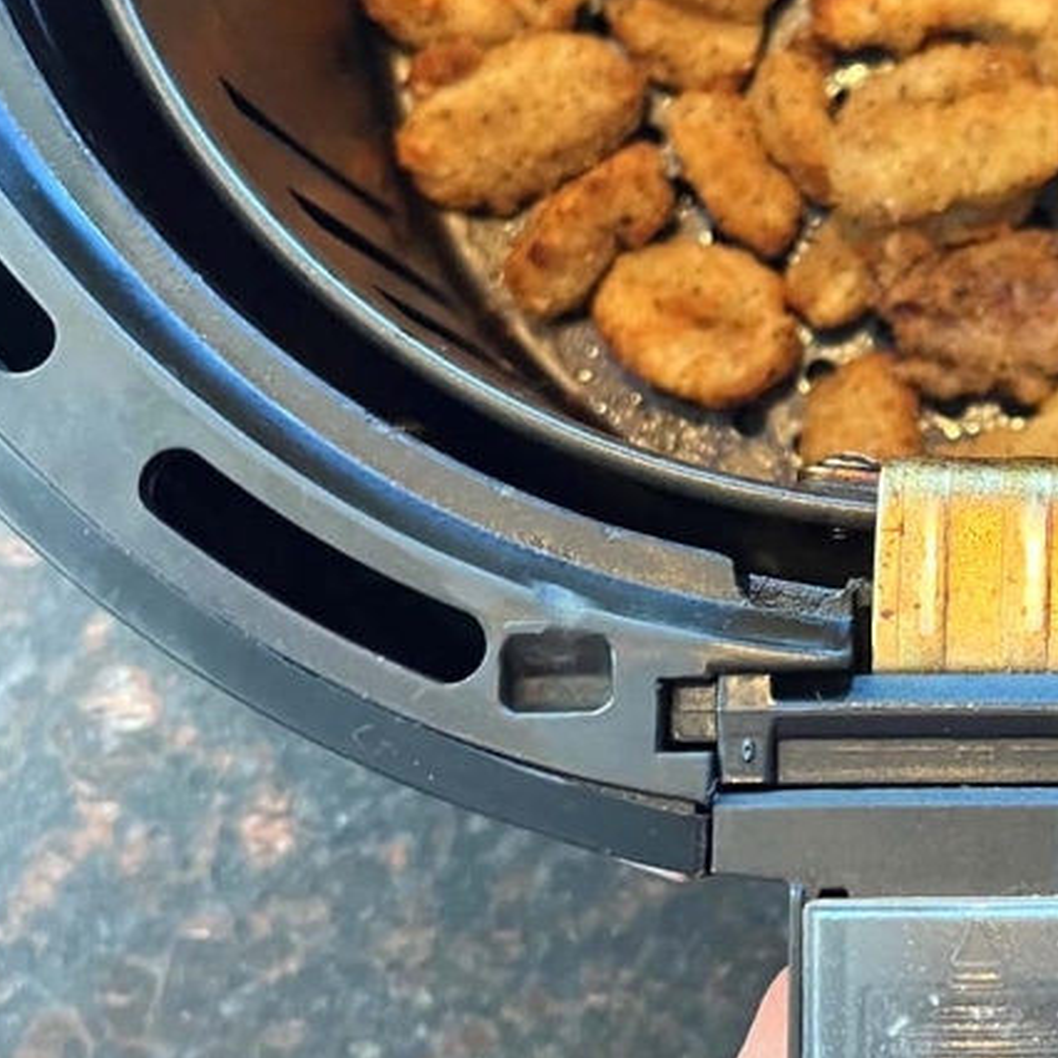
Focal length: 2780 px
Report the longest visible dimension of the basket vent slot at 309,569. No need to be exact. Around 0.05 metres
